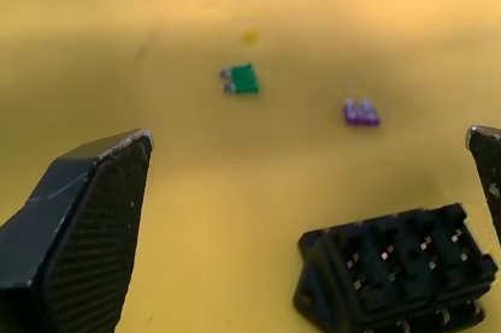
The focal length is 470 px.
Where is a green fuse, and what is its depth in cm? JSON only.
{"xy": [241, 77], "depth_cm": 24.9}
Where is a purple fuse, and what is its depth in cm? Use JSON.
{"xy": [359, 113], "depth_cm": 24.9}
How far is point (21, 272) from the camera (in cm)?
5.7
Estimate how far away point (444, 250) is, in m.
0.180
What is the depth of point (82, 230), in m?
0.066
